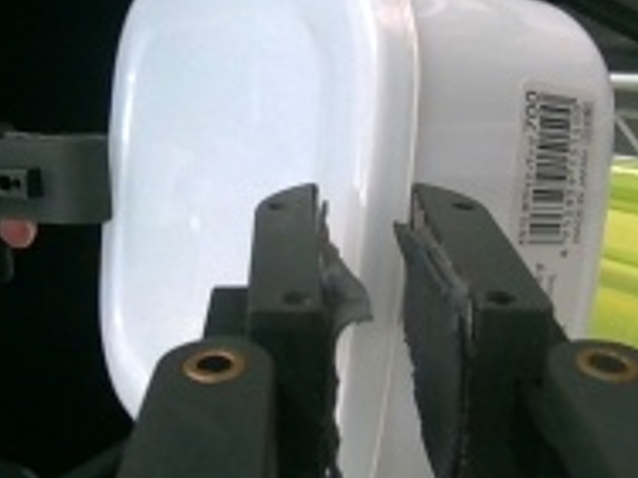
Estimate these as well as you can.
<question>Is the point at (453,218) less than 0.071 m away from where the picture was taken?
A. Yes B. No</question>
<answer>B</answer>
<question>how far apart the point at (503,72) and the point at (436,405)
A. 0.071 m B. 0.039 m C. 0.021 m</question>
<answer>A</answer>
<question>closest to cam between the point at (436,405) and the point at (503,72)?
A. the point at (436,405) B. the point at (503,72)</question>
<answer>A</answer>
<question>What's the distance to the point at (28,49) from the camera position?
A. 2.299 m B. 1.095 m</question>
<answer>B</answer>
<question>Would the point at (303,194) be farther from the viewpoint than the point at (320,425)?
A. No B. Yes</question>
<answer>B</answer>
